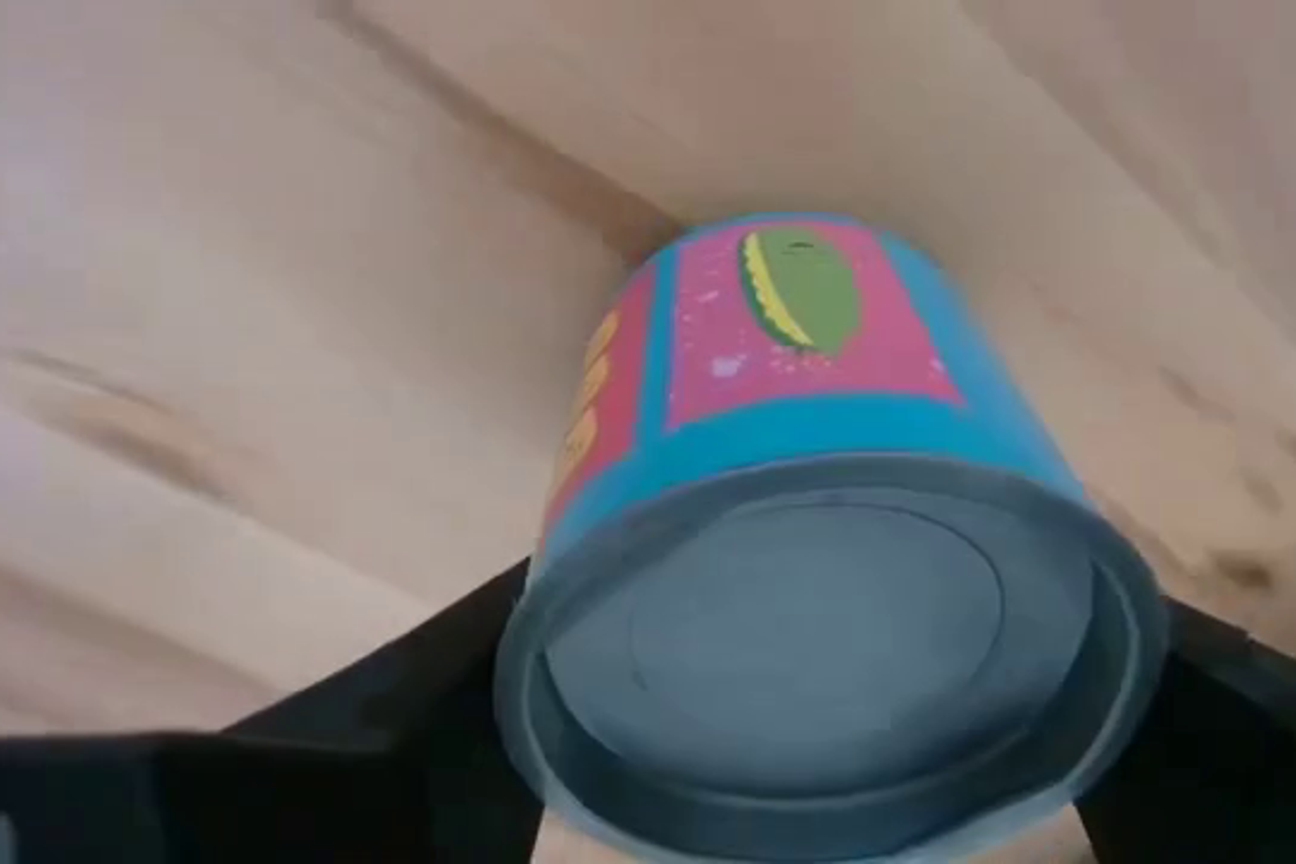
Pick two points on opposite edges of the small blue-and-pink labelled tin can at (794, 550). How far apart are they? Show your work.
Real size: about 6.0 cm
Opposite edges: (556, 483), (1163, 655)
Apparent size = sqrt((1163 - 556)^2 + (655 - 483)^2) = 631 px
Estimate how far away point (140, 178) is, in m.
0.111
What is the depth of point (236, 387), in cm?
13.0
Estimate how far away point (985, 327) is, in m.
0.123
